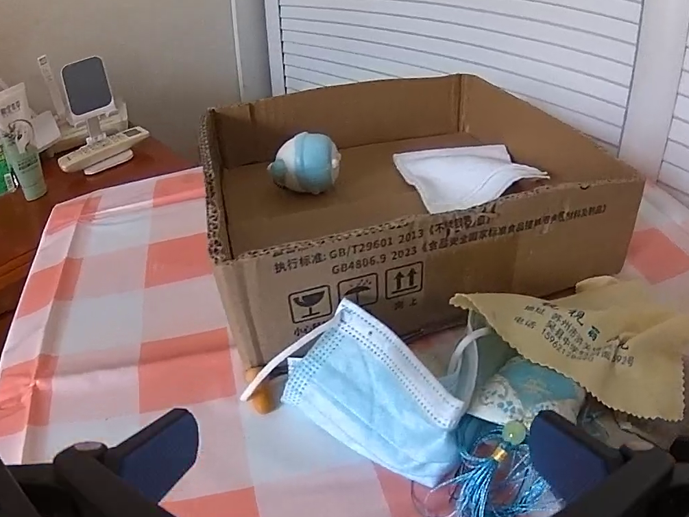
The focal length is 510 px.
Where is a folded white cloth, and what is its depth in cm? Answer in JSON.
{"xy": [461, 175], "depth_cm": 36.3}
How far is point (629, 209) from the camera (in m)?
0.279
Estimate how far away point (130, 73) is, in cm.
81.8
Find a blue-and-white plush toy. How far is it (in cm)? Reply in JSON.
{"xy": [302, 163], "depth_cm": 35.9}
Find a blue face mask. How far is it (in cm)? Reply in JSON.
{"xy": [369, 395], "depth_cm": 22.2}
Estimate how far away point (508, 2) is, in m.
0.538
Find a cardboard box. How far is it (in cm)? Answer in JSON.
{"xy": [438, 251], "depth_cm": 24.9}
